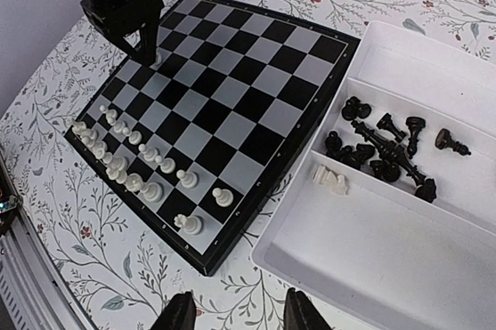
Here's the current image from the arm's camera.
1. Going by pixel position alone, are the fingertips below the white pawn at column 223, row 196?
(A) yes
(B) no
(A)
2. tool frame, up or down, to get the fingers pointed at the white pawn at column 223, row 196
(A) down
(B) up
(A)
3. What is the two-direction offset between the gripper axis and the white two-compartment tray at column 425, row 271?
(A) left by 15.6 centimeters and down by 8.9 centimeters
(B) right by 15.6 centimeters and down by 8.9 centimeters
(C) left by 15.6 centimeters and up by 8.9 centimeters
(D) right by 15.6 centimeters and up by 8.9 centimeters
(B)
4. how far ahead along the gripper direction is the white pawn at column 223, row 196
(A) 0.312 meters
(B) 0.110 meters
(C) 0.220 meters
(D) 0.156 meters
(D)
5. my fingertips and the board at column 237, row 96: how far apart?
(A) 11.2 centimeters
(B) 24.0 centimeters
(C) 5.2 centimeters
(B)
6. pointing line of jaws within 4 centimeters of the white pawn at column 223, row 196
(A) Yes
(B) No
(B)
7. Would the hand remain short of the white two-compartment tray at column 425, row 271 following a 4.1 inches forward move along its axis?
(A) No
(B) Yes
(A)
